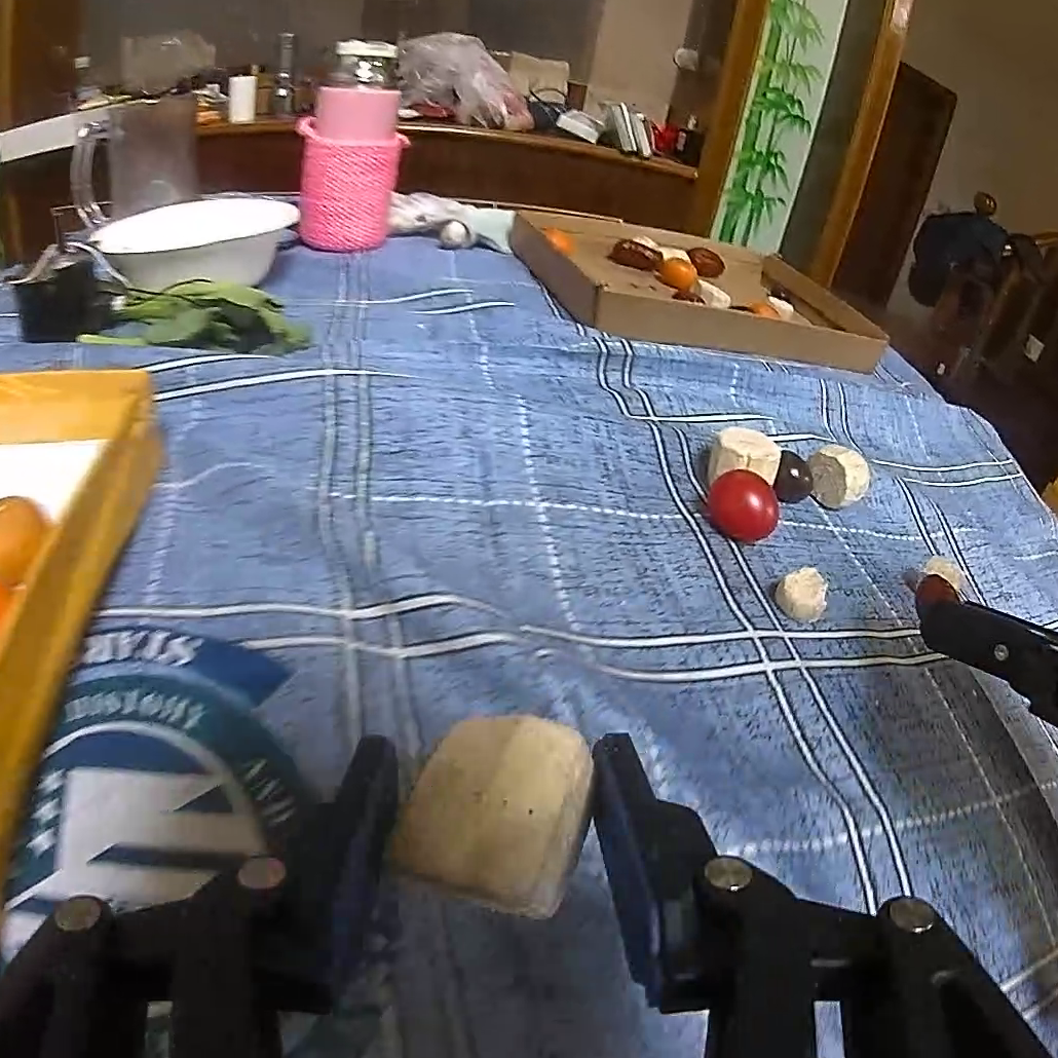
What depth does the camera see the blue cloth at? Give it in cm. A rough figure will do. Reply in plain English. Answer: It's about 25 cm away.
Any idea how wide the pale chunk is? Give it in cm. A rough figure will do. Reply in plain English. Answer: Approximately 3 cm.
How far does the camera sit from the red tomato? Give it in cm. A rough figure will do. Reply in plain English. Answer: Close to 25 cm.
Out of the pale chunk and the yellow tray, which one is the farther away? Reply in plain English. Answer: The yellow tray is the more distant one.
